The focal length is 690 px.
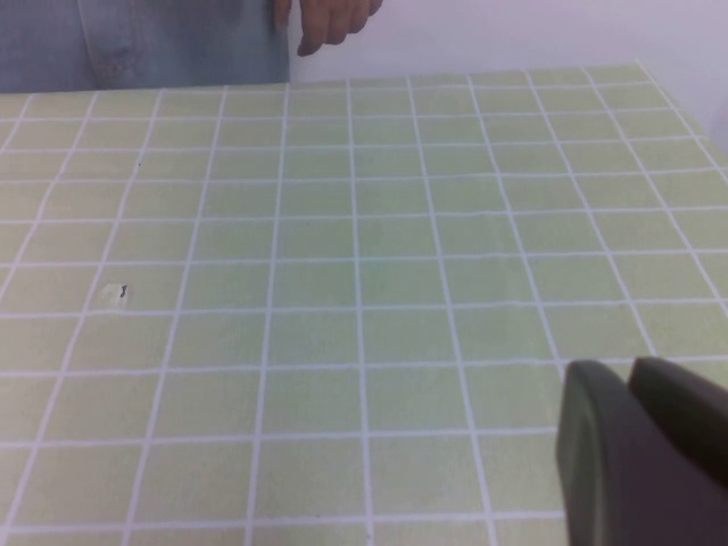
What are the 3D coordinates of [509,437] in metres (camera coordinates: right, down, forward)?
(0.071, 0.072, 0.334)

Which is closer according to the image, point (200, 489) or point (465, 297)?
point (200, 489)

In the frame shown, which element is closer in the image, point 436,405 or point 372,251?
point 436,405

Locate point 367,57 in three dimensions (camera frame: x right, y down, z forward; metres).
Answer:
(0.006, -0.240, 0.722)

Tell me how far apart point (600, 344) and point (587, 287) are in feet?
0.154

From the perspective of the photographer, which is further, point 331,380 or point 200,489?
point 331,380

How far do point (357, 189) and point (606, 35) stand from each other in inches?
15.71

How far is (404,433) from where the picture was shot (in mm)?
334

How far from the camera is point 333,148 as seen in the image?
533 mm

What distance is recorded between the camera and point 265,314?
39.6 centimetres

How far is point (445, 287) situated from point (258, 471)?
0.161 metres

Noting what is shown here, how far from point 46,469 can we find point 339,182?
0.272 meters

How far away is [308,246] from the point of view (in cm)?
44.3

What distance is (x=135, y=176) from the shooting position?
50.2 cm

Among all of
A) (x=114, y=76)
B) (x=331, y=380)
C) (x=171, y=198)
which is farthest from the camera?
(x=114, y=76)

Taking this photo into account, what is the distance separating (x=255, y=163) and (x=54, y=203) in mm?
142

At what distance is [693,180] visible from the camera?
1.650ft

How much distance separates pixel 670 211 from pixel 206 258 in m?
0.312

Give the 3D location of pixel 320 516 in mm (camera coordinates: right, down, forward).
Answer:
(-18, 100, 302)

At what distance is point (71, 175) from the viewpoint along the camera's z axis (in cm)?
50.3

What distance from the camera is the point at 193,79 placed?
0.640 meters

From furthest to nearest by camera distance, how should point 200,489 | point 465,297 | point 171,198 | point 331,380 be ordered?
1. point 171,198
2. point 465,297
3. point 331,380
4. point 200,489

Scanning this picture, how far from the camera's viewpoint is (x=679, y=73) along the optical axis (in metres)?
0.763
